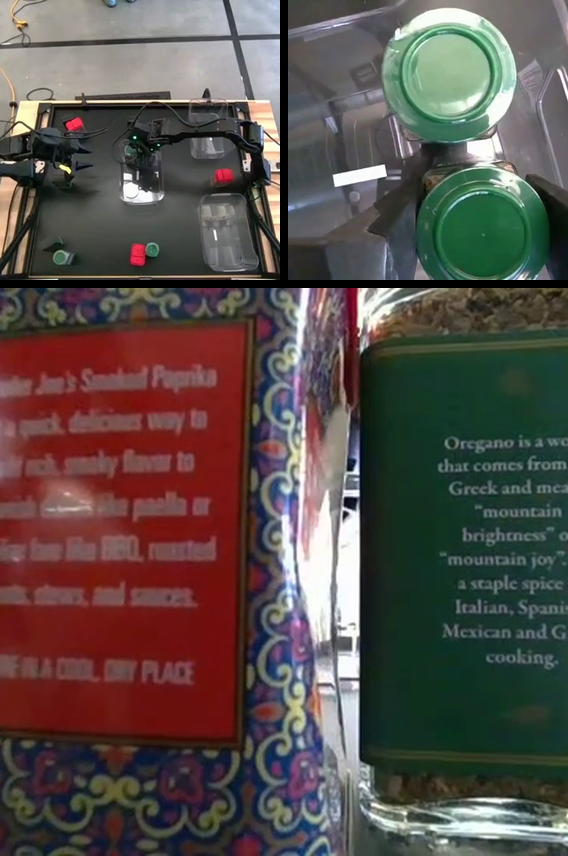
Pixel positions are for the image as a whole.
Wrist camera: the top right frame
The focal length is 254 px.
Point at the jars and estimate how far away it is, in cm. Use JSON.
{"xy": [481, 232], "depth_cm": 8.2}
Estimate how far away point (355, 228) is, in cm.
6.2
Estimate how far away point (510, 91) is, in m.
0.099
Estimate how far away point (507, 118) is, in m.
0.213
